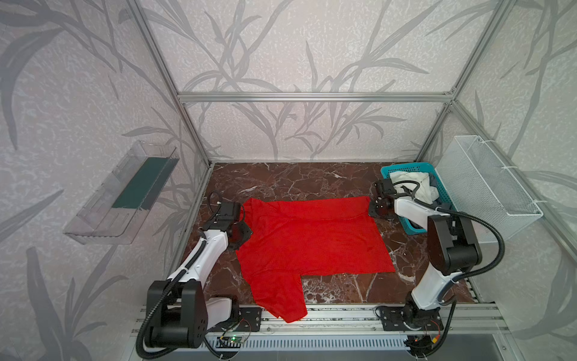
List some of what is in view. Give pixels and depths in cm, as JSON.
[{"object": "green circuit board", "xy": [222, 342], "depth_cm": 72.9}, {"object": "aluminium frame", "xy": [181, 97], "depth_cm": 96.4}]
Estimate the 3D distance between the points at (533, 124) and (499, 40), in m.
0.342
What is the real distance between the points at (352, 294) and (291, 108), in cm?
82.5
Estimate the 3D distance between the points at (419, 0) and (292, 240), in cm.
98.9
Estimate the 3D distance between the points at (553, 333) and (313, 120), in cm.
107.6
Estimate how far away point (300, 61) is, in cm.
88.2
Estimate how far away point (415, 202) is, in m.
0.646
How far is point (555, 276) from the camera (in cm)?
60.2
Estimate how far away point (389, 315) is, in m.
0.752
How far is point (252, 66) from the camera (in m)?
0.899
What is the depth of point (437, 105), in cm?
102.7
